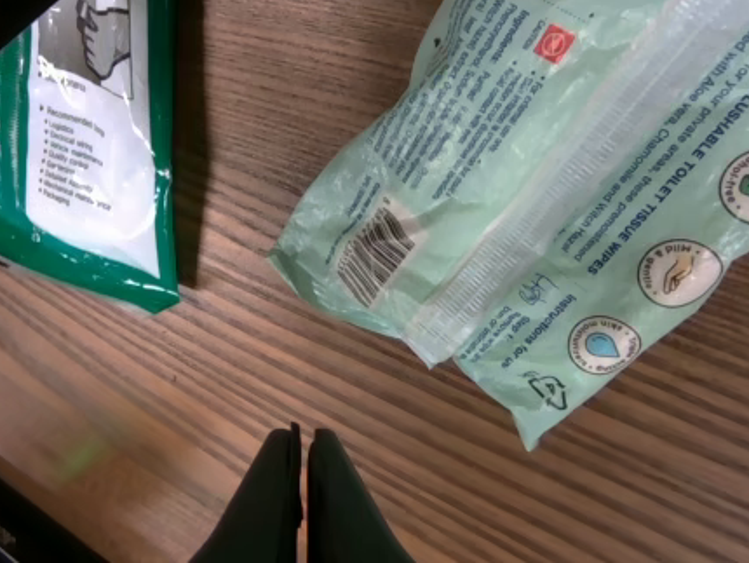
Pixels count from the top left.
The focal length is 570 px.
### How far away from the fingertips is the pale-green pack (centimeters)?
7.2

